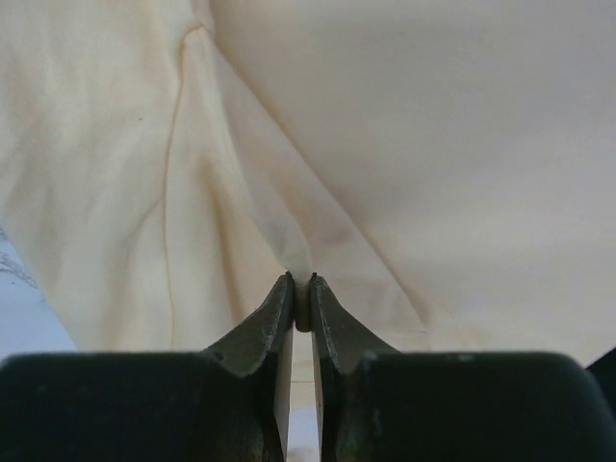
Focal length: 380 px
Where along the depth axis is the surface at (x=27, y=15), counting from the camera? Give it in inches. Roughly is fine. I'd say 4 inches.
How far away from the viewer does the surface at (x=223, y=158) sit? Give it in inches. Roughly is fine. It's about 6 inches away.
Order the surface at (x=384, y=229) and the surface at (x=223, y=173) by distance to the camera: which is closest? The surface at (x=223, y=173) is closest.
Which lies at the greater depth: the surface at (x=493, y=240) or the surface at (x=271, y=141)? My answer is the surface at (x=493, y=240).
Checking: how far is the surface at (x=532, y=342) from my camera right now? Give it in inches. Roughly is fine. 12 inches, roughly.
